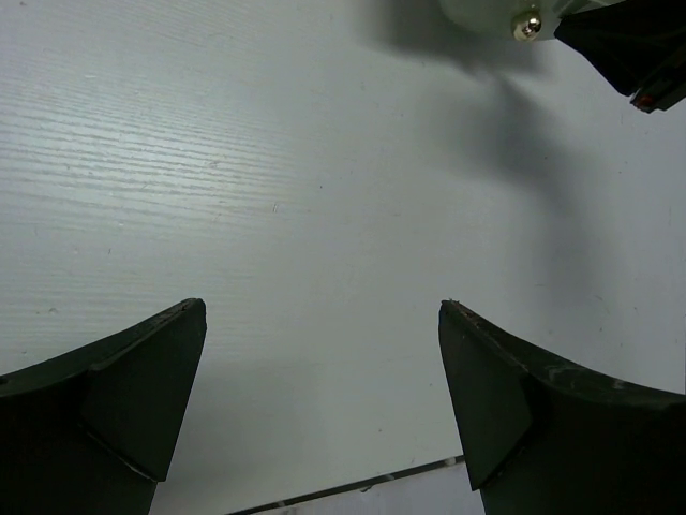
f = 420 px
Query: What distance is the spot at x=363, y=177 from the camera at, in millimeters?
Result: Roughly 326 mm.
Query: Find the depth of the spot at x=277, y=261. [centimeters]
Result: Roughly 29.0 cm.
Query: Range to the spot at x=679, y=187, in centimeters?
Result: Roughly 60.1 cm.
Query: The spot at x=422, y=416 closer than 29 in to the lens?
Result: Yep.
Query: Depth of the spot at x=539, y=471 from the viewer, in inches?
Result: Roughly 3.0 in.
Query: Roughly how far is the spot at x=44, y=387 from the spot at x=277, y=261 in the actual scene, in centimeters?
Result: Roughly 22.0 cm.
